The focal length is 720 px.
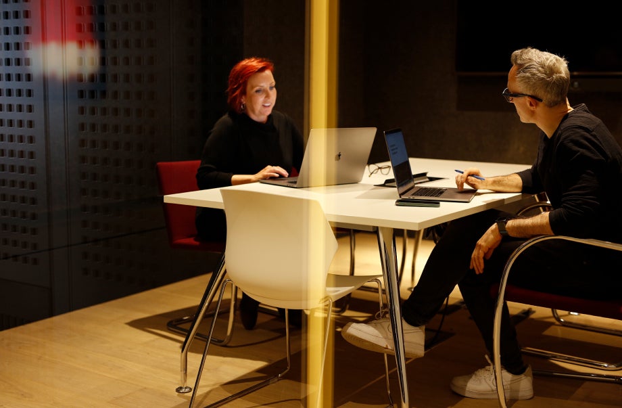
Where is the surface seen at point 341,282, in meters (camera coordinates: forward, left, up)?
(2.40, -0.10, -0.26)

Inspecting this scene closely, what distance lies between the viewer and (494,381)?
2646 millimetres

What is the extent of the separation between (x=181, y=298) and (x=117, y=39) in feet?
4.68

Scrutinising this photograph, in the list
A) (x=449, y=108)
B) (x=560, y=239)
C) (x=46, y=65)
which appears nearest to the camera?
(x=560, y=239)

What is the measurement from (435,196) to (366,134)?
0.49 m

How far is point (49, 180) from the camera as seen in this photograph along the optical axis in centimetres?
340

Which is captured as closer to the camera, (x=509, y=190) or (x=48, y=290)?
(x=509, y=190)

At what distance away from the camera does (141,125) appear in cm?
393

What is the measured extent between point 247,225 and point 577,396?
1.42m

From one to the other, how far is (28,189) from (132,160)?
0.69 metres

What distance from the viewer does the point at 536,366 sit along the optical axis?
9.67 feet

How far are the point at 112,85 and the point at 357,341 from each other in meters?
2.00

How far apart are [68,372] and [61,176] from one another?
102 centimetres

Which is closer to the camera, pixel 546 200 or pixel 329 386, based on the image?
pixel 329 386

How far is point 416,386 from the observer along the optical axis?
275 cm

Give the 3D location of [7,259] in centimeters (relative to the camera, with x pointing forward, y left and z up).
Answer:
(327, 137, -25)

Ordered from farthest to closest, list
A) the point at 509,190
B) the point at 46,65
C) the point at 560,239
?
the point at 46,65
the point at 509,190
the point at 560,239

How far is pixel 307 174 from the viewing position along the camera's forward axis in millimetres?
2758

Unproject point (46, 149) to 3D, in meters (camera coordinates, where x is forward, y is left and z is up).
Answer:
(3.38, 1.24, 0.26)

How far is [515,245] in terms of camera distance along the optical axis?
2.44 m

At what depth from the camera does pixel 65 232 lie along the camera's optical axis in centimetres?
353

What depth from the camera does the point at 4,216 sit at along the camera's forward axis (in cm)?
324
